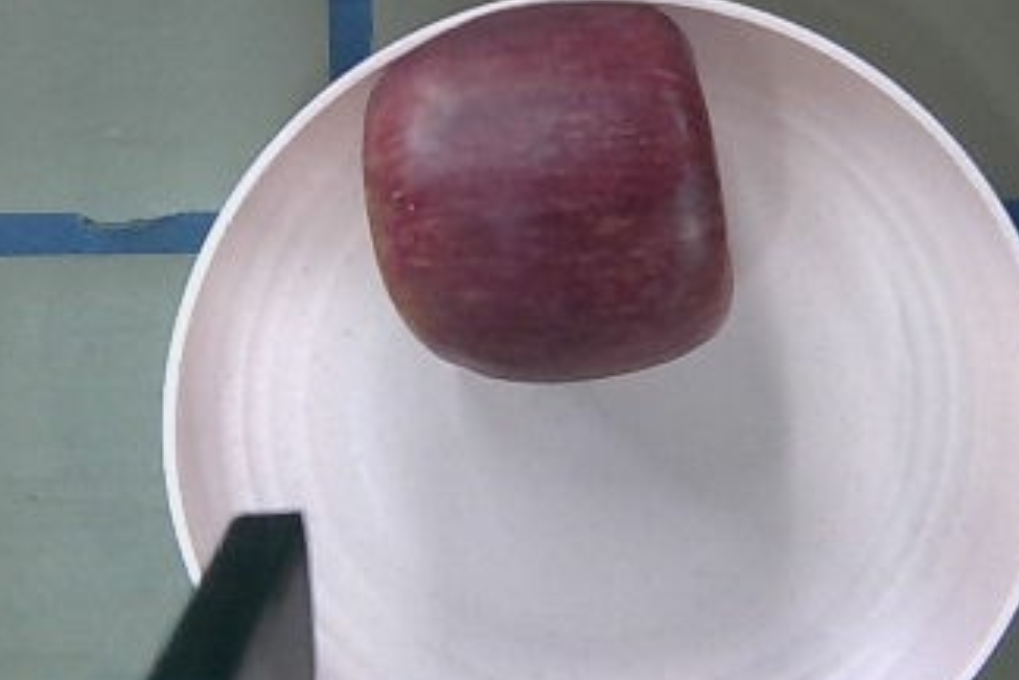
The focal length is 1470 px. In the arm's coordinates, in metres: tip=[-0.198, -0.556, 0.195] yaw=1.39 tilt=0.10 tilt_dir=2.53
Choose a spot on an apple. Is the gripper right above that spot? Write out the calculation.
Apple: pixel (540, 155)
Where the gripper would land: (640, 351)
Gap right in the image ≈ -0.017 m
Gap up in the image ≈ 0.037 m
Image right, in the arm's axes = (cos(yaw), sin(yaw)) = (cos(1.39), sin(1.39)) = (0.180, 0.984)
Image up, in the arm's axes = (-sin(yaw), cos(yaw)) = (-0.984, 0.180)
Move = gap right · image right + gap up · image up = -0.017 · (0.180, 0.984) + 0.037 · (-0.984, 0.180) = (-0.039, -0.010) m
Target = tip + move = (-0.198, -0.556) + (-0.039, -0.010) = (-0.237, -0.566) m
Length of the move = √((-0.039)² + (-0.010)²) = 0.040 m
Lined up (within 0.02 m)? 0.040 ≥ 0.02, so no
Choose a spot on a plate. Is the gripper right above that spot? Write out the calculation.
Plate: pixel (631, 615)
Where the gripper would land: (640, 351)
Gap right in the image ≈ 0.001 m
Gap up in the image ≈ -0.079 m
Image right, in the arm's axes = (cos(yaw), sin(yaw)) = (cos(1.39), sin(1.39)) = (0.180, 0.984)
Image up, in the arm's axes = (-sin(yaw), cos(yaw)) = (-0.984, 0.180)
Move = gap right · image right + gap up · image up = 0.001 · (0.180, 0.984) + (-0.079) · (-0.984, 0.180) = (0.078, -0.013) m
Target = tip + move = (-0.198, -0.556) + (0.078, -0.013) = (-0.120, -0.569) m
Length of the move = √(0.078² + (-0.013)²) = 0.079 m
Lined up (within 0.02 m)? 0.079 ≥ 0.02, so no
